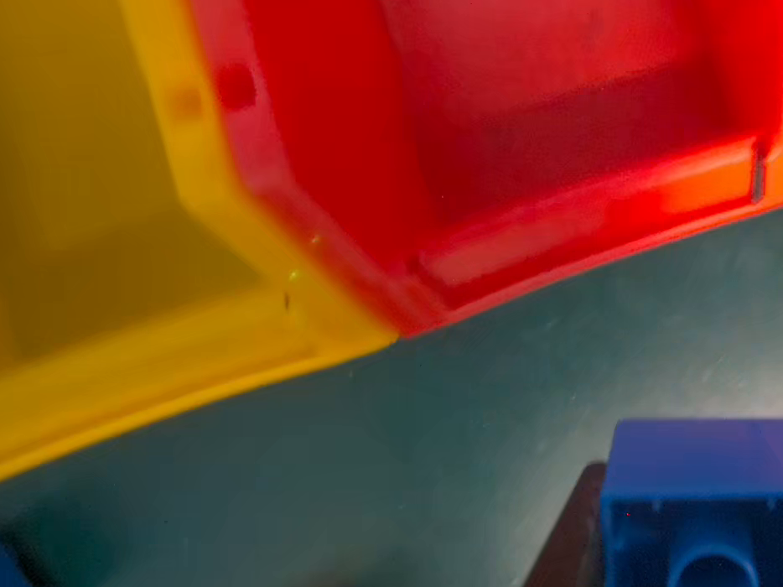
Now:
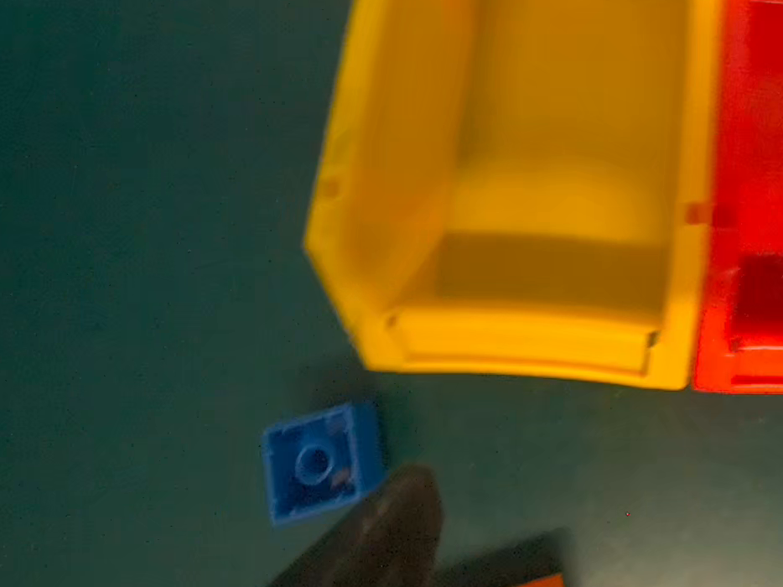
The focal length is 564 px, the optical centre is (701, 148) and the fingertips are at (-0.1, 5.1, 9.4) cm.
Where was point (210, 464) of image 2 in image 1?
out of view
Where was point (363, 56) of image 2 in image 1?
out of view
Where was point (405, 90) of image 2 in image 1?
out of view
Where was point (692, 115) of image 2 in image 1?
out of view
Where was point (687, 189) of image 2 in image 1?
[160, 72]
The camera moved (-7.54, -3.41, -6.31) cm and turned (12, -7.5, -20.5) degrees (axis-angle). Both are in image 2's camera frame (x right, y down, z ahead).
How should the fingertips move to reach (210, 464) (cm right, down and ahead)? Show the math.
In image 1: out of view, so can't triangulate
Depth by eye ≈ 22.8 cm
Right of the camera ≈ -19.9 cm
Down from the camera ≈ 11.8 cm
Offset = (right, down, depth) - fingertips = (-19.9, 11.8, 22.8) - (-0.1, 5.1, 9.4) = (-19.8, 6.7, 13.4) cm
Between the fingers? no
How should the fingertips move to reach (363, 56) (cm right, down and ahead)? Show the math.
In image 1: out of view, so can't triangulate
Depth by eye ≈ 17.9 cm
Right of the camera = (x - centre x) × depth / focal length = (363 - 701) × 17.9 / 564 = -10.7 cm
Down from the camera = (y - centre y) × depth / focal length = (56 - 148) × 17.9 / 564 = -2.9 cm
Offset = (right, down, depth) - fingertips = (-10.7, -2.9, 17.9) - (-0.1, 5.1, 9.4) = (-10.6, -8.0, 8.5) cm
Between the fingers? no
